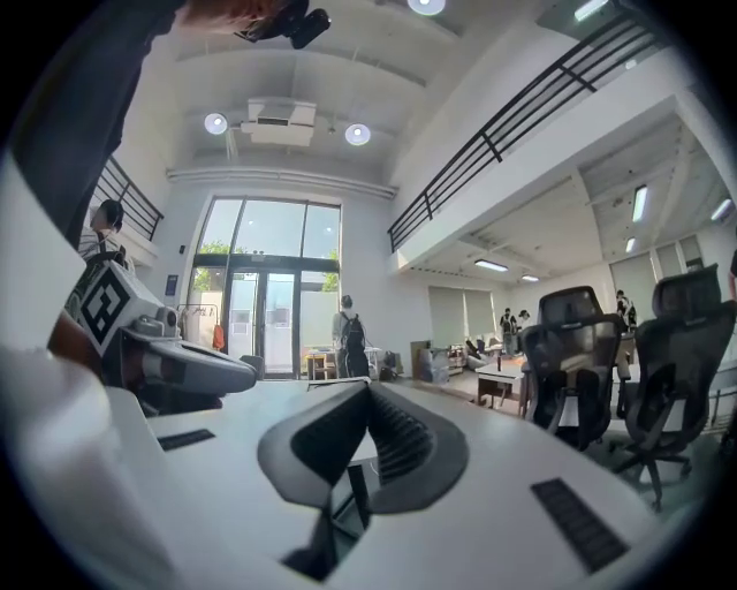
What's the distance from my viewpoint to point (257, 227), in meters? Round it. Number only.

3.68

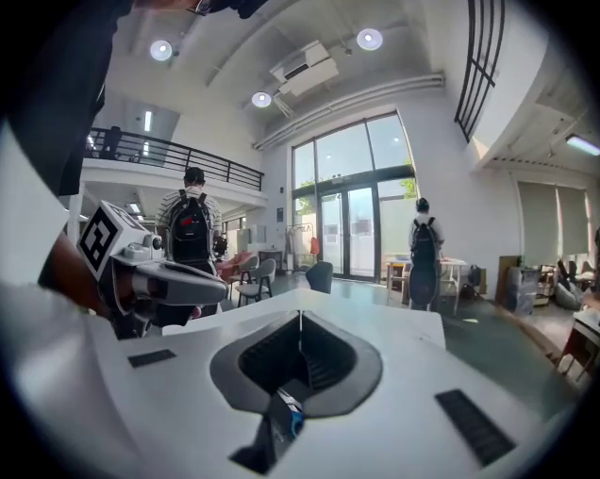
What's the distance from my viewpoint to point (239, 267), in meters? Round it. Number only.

2.40

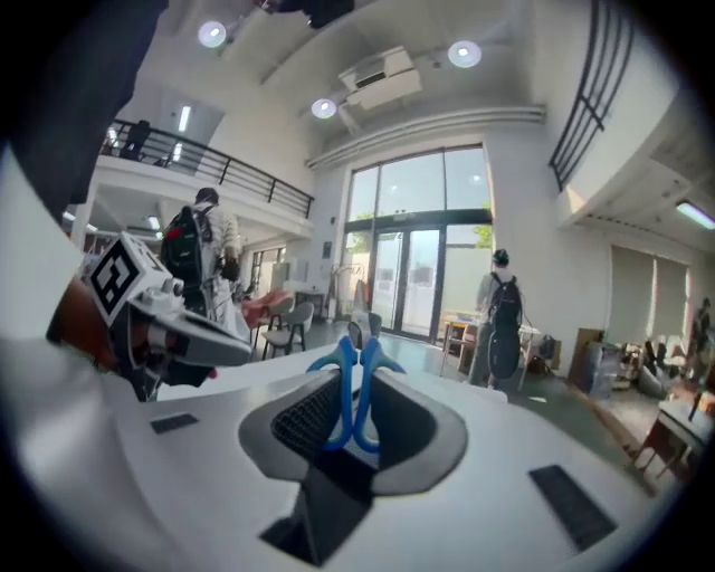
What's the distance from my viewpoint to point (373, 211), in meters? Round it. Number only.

4.07

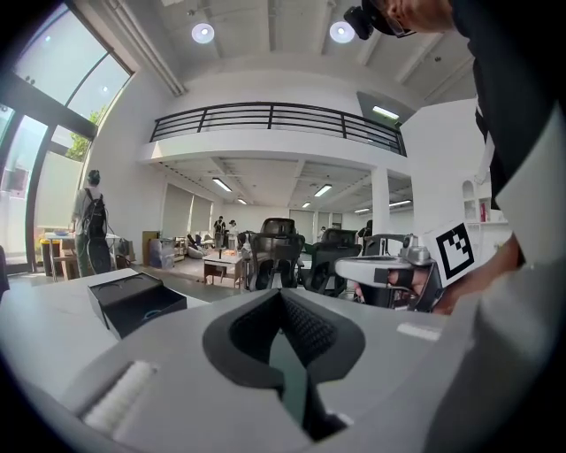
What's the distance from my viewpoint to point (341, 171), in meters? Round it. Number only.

3.13

